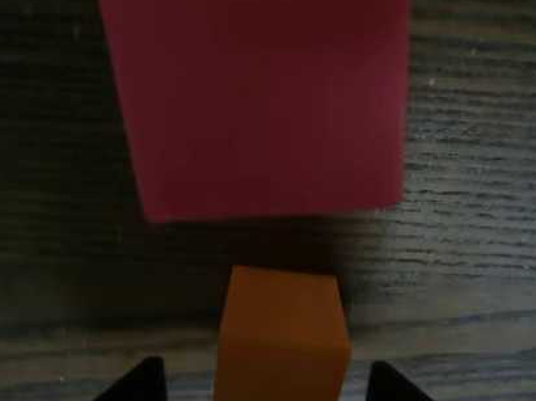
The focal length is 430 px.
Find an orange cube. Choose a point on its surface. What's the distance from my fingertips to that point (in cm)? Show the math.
Where the fingertips would meet: at (261, 386), depth ≈ 9.6 cm
Orange cube: at (283, 343), depth ≈ 8.0 cm
Ahead = object depth - fingertip depth = 8.0 - 9.6 = -1.6 cm
Right of the fingertips ≈ 0.4 cm
Down from the fingertips ≈ -1.4 cm
Straight-line distance = √(ahead² + right² + down²) = √((-1.6)² + 0.4² + (-1.4)²) = 2.2 cm
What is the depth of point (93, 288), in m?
0.11
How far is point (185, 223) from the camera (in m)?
0.10
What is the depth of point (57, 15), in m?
0.08
